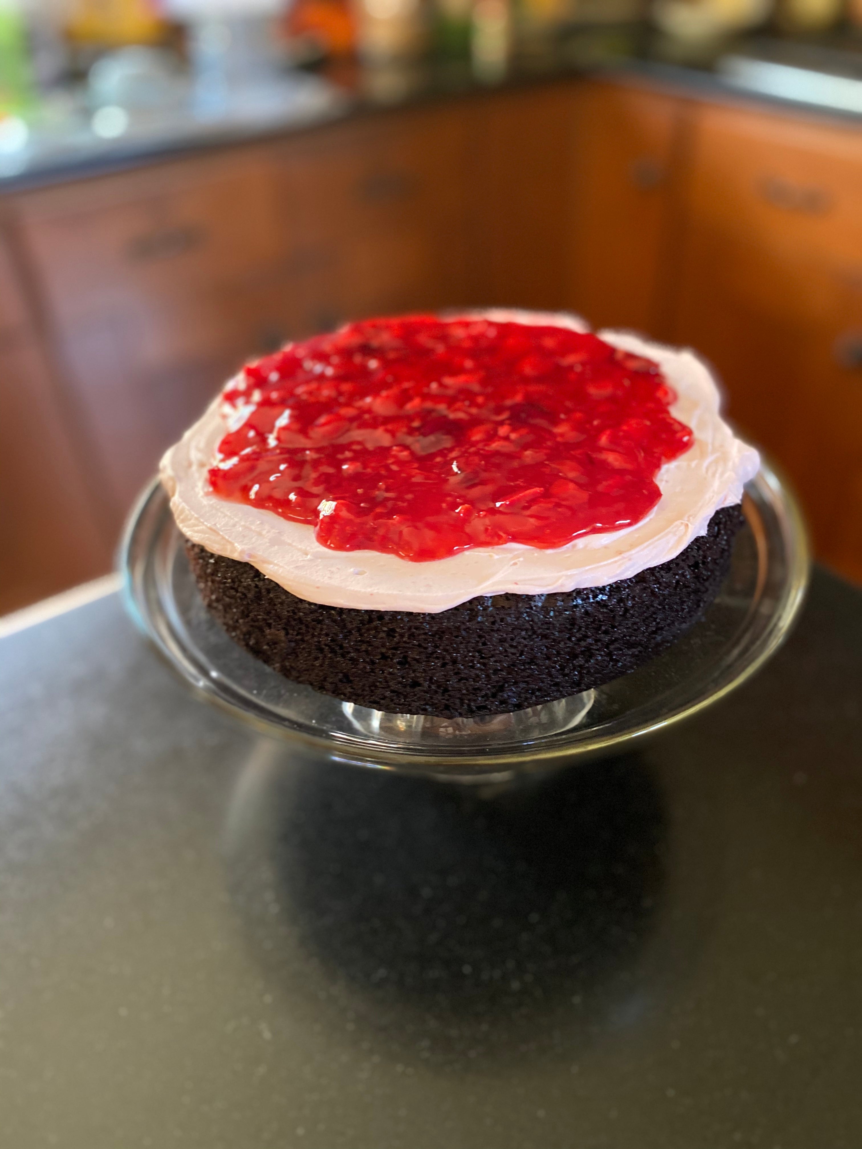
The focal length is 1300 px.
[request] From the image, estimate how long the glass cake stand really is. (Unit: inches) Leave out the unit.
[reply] 10
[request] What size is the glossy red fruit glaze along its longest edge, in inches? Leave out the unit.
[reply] 8
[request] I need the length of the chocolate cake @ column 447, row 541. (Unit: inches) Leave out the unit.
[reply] 9
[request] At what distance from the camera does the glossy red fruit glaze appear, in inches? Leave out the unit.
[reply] 22
